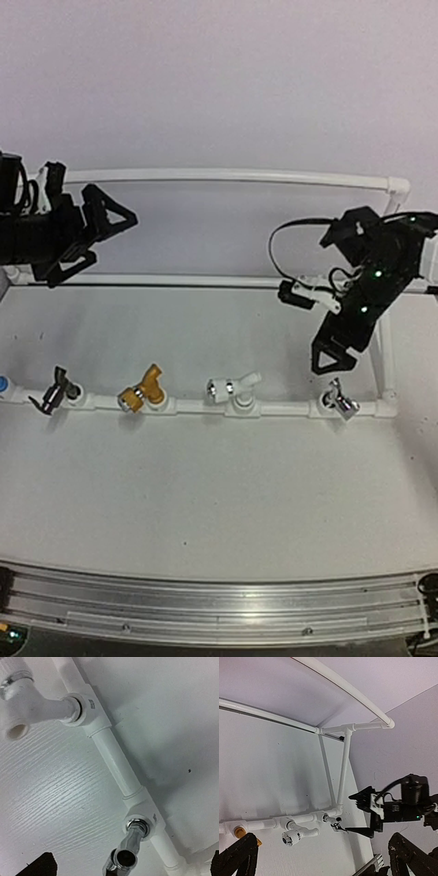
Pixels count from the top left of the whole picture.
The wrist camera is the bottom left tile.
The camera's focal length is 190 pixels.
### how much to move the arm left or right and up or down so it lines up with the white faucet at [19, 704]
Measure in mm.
About 80 mm to the left and 80 mm up.

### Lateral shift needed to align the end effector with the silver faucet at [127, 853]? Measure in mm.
It comes to 8 mm to the left.

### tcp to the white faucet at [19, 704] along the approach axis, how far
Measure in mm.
Close to 52 mm.

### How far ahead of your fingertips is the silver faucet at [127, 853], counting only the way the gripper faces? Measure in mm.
Roughly 48 mm ahead of the tips.

